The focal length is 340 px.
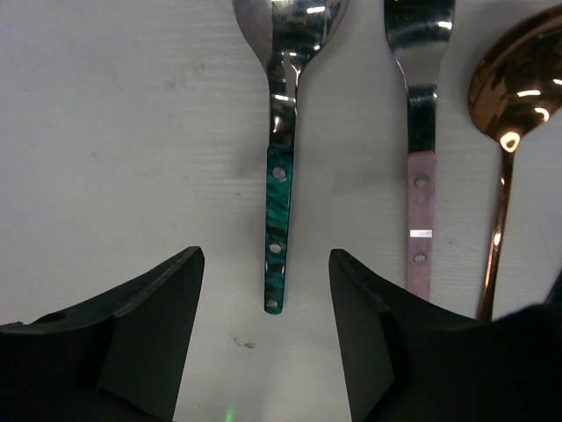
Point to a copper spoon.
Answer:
[509, 88]

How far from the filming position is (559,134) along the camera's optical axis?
5.50 inches

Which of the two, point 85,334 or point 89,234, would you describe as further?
point 89,234

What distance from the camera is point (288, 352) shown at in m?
0.250

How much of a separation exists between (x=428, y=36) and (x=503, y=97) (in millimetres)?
34

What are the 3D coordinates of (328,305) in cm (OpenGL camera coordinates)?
(3.2, -5.6, -21.6)

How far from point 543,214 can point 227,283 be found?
0.173 m

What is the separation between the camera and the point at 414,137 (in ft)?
0.466

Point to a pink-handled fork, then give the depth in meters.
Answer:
[420,220], 0.165 meters

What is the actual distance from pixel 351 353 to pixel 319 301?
108 millimetres

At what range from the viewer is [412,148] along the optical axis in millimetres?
145

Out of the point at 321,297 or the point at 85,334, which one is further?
the point at 321,297

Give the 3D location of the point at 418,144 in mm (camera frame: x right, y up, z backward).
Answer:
(59, 30, -144)

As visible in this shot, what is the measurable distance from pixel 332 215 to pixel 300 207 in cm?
1.7

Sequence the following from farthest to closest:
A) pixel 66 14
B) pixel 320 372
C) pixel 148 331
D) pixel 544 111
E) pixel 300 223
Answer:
1. pixel 320 372
2. pixel 300 223
3. pixel 66 14
4. pixel 544 111
5. pixel 148 331

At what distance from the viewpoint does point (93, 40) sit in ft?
0.470

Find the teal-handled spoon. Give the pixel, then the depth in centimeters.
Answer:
(278,229), 17.5 centimeters

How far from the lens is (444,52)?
12.7 cm

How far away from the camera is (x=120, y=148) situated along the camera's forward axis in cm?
17.1

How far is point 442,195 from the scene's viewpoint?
0.163m
